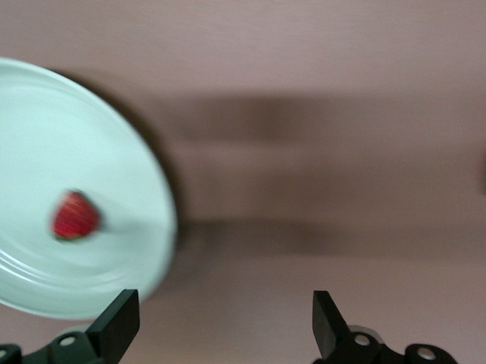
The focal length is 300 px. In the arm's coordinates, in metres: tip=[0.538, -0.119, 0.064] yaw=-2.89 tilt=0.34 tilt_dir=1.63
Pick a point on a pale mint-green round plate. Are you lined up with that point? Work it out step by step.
Pale mint-green round plate: at (46, 189)
Spot straight below the gripper: (237, 228)
Error right in the image ≈ -0.147 m
Error up in the image ≈ 0.032 m
Image right, in the arm's axes = (cos(yaw), sin(yaw)) = (cos(-2.89), sin(-2.89)) = (-0.969, -0.249)
Image up, in the arm's axes = (-sin(yaw), cos(yaw)) = (0.249, -0.969)
Move = error right × image right + error up × image up = -0.147 × (-0.969, -0.249) + 0.032 × (0.249, -0.969) = (0.150, 0.006) m
New position = tip + move = (0.538, -0.119) + (0.150, 0.006) = (0.688, -0.113) m
Distance to move = √(0.150² + 0.006²) = 0.150 m
Lined up (within 0.02 m)? 0.150 ≥ 0.02, so no
